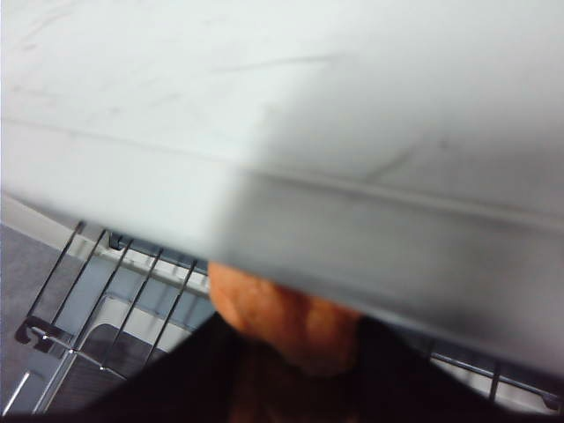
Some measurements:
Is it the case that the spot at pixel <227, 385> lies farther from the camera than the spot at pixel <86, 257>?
No
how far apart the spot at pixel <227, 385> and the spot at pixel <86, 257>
~8.4 inches
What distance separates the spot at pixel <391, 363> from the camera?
Around 3.2 inches.
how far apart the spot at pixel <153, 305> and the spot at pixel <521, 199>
I'd say 10.2 inches.
